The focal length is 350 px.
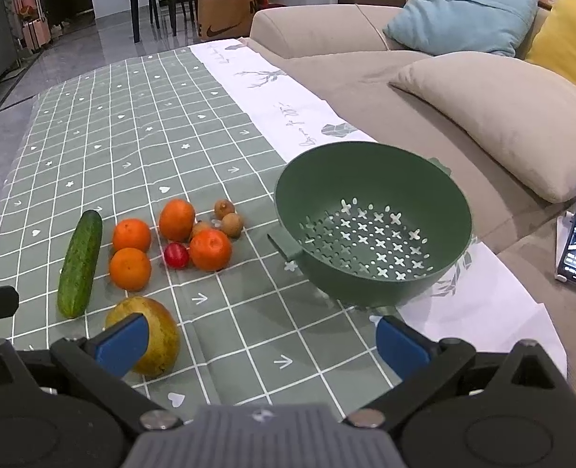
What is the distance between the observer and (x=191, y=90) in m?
0.693

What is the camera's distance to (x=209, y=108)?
2.054 ft

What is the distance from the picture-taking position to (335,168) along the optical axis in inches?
15.76

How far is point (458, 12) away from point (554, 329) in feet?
3.042

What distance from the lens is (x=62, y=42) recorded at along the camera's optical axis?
3161 mm

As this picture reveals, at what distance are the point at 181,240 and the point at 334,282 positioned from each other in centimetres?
18.7

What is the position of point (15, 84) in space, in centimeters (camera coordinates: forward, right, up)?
(221.6, -237.8, 133.9)

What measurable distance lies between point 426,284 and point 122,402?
26.2 centimetres

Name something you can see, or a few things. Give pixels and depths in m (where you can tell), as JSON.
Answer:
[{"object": "green colander bowl", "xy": [373, 225], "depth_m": 0.414}, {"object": "pear", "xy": [151, 336]}]

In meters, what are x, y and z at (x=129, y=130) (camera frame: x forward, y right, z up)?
(0.579, -0.286, 0.189)

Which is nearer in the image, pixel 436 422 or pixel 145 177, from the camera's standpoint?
pixel 436 422

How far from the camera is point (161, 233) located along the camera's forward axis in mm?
393

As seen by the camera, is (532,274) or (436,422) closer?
(436,422)

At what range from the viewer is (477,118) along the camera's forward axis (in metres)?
0.501

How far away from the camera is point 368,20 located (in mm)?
978

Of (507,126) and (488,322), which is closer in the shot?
(488,322)

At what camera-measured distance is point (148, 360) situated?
252 mm

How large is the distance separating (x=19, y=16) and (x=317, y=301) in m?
5.414
